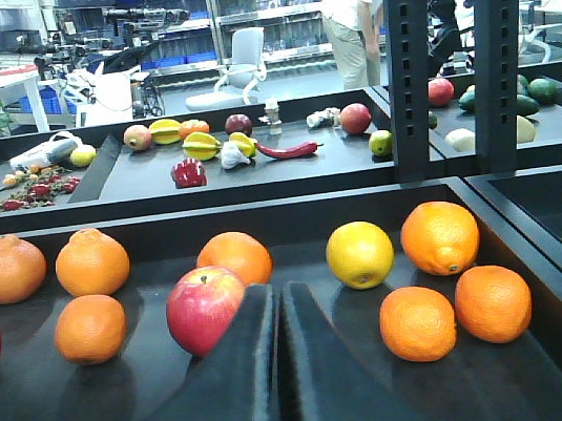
Depth estimate for pixel column 59, row 198, please. (in inches) Reply in plain English. Answer: That's 46.8 inches.
Determine whether pixel column 456, row 127 is positioned at a distance of less than 20 inches from the camera. Yes or no? Answer: No.
What's the camera depth reading for pixel column 264, row 112 (inches)? Reply in plain English. Answer: About 60.8 inches from the camera.
